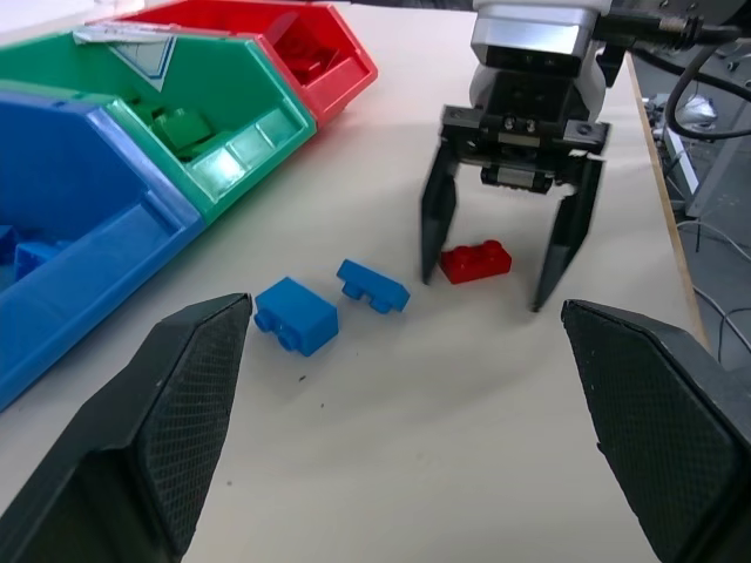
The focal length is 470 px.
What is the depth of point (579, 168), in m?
0.205
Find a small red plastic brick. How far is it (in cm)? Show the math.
Location: (465, 264)
Opposite edges: (442, 268), (509, 254)
Span in the image = √((509 - 442)² + (268 - 254)²) = 68 px
Real span ≈ 3.2 cm
Depth = focal length · real span / span in the image = 470 · 3.2 / 68 = 22.1 cm
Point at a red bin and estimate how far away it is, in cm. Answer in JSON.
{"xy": [306, 40], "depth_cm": 34.7}
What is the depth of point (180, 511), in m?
0.066
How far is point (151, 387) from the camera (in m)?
0.063
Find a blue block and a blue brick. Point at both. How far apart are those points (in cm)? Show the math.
Blue block: at (303, 321), depth ≈ 18.7 cm
Blue brick: at (387, 293), depth ≈ 20.2 cm
Difference in the image plane ≈ 3.6 cm
Depth difference = 20.2 - 18.7 = 1.5 cm
Straight-line distance = √(difference in the image plane² + depth difference²) = √(3.6² + 1.5²) = 3.9 cm
